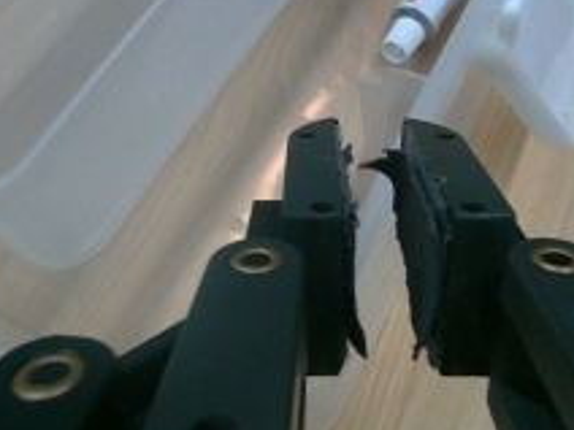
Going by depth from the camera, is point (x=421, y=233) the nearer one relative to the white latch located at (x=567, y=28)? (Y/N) Y.
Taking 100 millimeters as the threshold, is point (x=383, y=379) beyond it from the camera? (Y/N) Y.
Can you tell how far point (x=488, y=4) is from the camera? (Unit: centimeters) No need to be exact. 15 centimeters.
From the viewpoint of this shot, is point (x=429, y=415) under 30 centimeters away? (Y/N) Y.
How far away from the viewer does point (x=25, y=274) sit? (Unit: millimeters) 246 millimeters.
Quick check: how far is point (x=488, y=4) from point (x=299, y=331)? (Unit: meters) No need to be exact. 0.12 meters.
